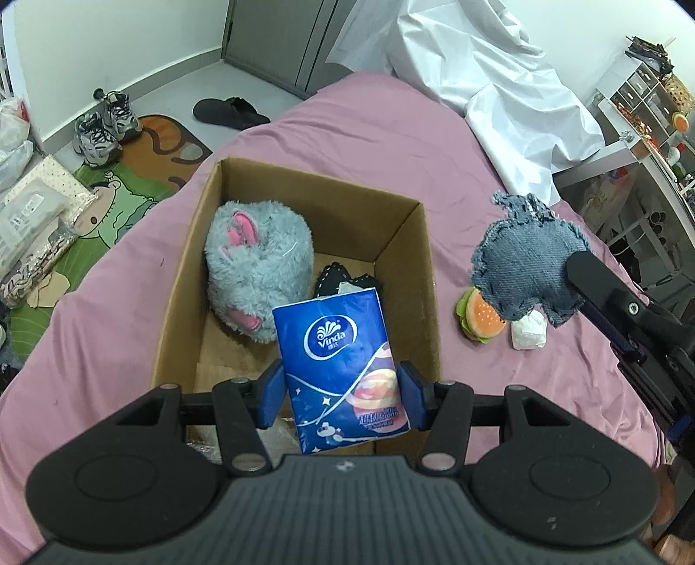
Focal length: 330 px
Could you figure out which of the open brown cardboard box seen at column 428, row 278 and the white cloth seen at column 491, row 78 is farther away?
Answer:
the white cloth
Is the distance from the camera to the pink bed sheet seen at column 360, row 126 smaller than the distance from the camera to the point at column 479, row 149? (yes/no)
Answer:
yes
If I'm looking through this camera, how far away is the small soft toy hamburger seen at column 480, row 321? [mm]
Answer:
It's 287 millimeters away.
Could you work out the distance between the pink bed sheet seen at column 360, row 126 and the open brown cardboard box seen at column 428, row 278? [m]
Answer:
It comes to 0.29 meters.
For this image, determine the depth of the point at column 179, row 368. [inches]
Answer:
The camera is 7 inches from the point at column 179, row 368.
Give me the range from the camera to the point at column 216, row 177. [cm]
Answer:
20 centimeters.
